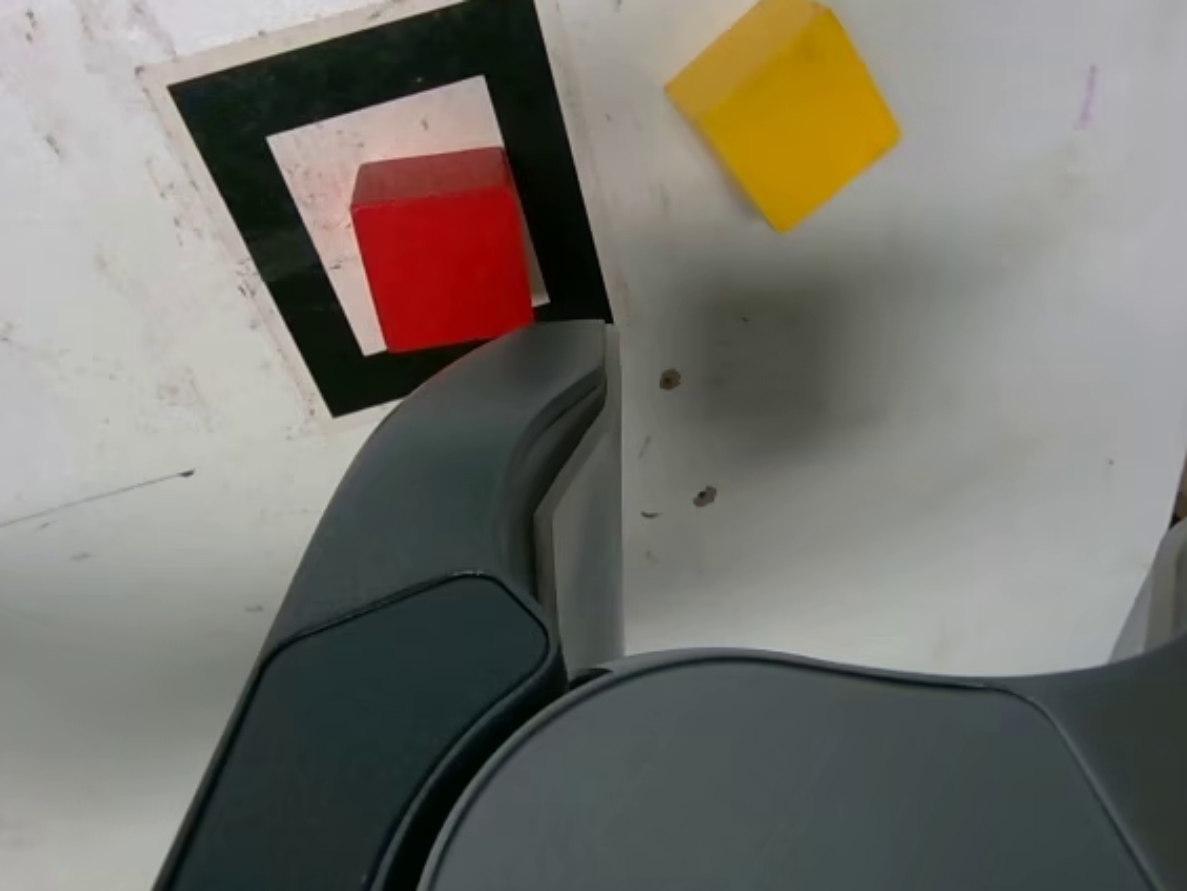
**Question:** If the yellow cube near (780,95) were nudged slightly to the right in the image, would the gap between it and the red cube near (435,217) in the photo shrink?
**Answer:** no

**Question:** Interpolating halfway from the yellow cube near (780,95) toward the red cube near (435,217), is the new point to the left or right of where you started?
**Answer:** left

